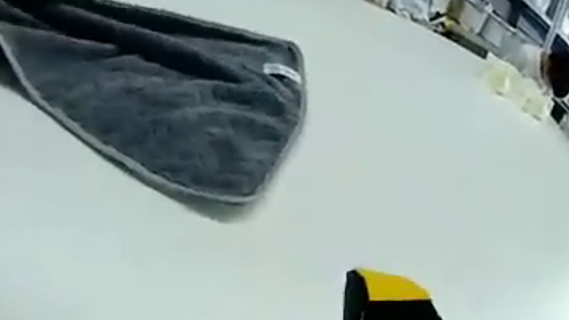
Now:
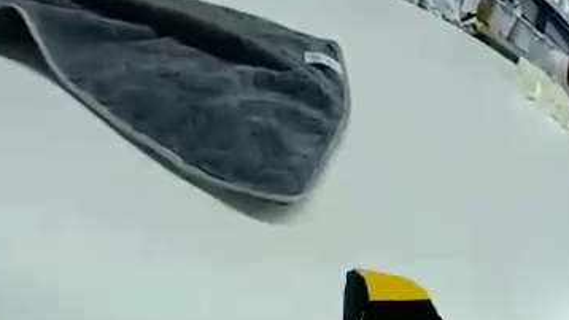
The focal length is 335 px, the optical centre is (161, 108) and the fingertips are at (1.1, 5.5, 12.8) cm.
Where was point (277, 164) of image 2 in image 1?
[233, 169]
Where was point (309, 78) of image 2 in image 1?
[265, 89]
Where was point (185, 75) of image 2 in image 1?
[148, 90]
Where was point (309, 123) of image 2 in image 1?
[264, 130]
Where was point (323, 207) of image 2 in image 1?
[277, 206]
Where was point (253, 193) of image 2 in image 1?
[209, 196]
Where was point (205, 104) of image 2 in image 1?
[166, 117]
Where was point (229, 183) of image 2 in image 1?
[188, 188]
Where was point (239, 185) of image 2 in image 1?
[197, 190]
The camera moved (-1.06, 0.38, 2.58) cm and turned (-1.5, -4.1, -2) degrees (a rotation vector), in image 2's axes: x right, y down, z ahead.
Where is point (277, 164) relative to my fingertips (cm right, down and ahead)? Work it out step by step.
In image 1: (233, 169)
Lens distortion: too large to triangulate
Estimated depth ≈ 23.1 cm
Right of the camera ≈ 8.4 cm
Down from the camera ≈ 4.0 cm
Offset = (right, down, depth) − fingertips = (8.4, 4.0, 23.1) − (1.1, 5.5, 12.8) = (7.3, -1.5, 10.3) cm
Would the fingertips close on that exact spot? no
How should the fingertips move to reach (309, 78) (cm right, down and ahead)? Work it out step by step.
In image 1: (265, 89)
Lens distortion: too large to triangulate
Estimated depth ≈ 31.2 cm
Right of the camera ≈ 14.7 cm
Down from the camera ≈ -3.0 cm
Offset = (right, down, depth) − fingertips = (14.7, -3.0, 31.2) − (1.1, 5.5, 12.8) = (13.6, -8.5, 18.4) cm
Would the fingertips close on that exact spot? no
